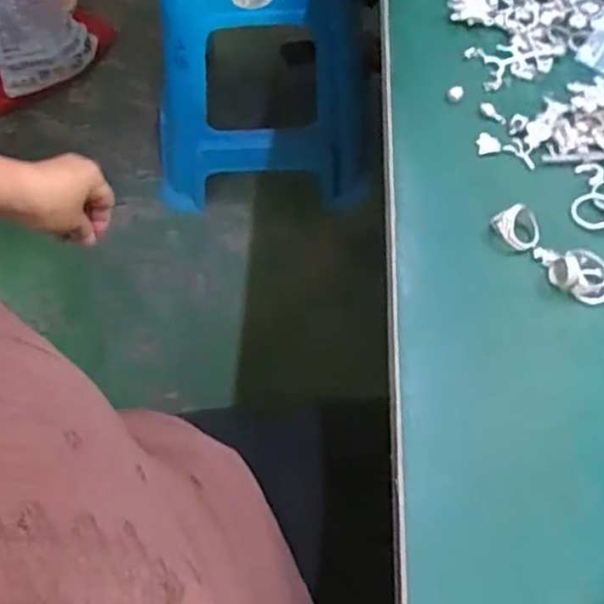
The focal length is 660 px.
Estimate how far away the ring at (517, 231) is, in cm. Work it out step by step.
Edges: (504, 210), (530, 251)
Real span ≈ 2.8 cm
Span in the image = √((530 - 504)² + (251 - 210)²) = 49 px
Distance from the camera = focal length · real span / span in the image = 660 · 2.8 / 49 = 37.7 cm
